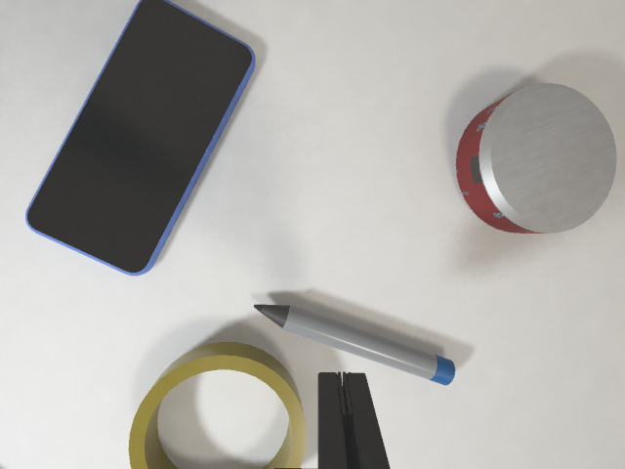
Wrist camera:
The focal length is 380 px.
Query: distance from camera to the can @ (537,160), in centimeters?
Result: 21 centimeters.
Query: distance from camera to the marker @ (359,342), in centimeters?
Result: 22 centimeters.
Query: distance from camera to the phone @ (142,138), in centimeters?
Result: 21 centimeters.
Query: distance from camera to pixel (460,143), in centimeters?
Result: 23 centimeters.
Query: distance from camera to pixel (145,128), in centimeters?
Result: 21 centimeters.
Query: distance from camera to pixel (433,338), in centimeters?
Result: 24 centimeters.
